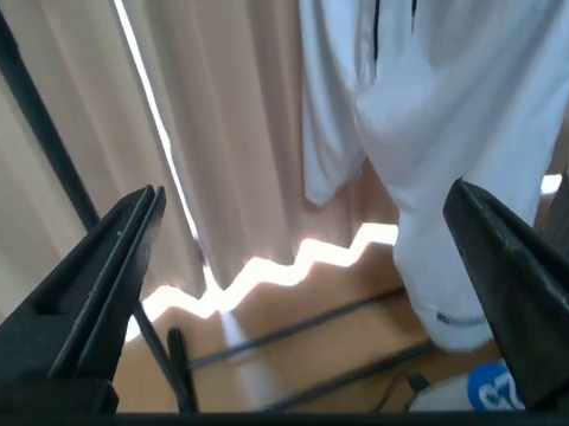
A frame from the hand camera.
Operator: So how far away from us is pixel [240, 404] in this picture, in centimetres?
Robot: Close to 83.3 cm.
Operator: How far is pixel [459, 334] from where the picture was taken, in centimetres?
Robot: Estimated at 60.2 cm.
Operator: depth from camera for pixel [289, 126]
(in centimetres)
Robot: 83.3 cm.
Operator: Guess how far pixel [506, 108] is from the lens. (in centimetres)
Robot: It's 39.0 cm away.
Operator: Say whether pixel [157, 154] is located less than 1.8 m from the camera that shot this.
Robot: Yes
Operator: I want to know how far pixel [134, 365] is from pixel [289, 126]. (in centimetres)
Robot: ~67.4 cm
